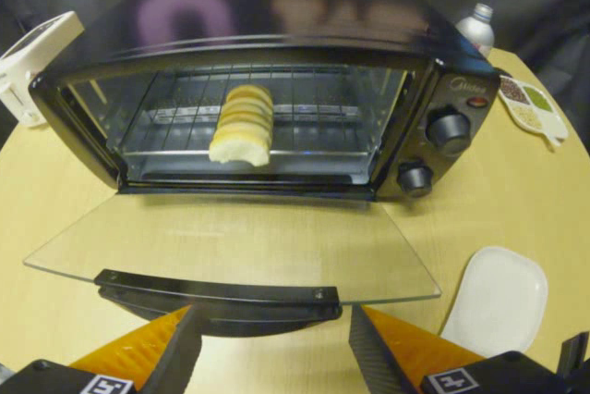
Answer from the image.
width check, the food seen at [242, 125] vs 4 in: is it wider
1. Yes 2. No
2
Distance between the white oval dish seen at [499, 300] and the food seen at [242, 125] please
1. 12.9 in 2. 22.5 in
1
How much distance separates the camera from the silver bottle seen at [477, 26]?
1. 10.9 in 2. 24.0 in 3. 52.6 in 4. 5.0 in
1
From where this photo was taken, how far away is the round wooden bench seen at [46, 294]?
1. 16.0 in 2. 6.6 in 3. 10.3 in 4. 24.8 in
3
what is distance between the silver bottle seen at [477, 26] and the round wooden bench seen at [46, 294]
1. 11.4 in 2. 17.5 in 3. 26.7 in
3
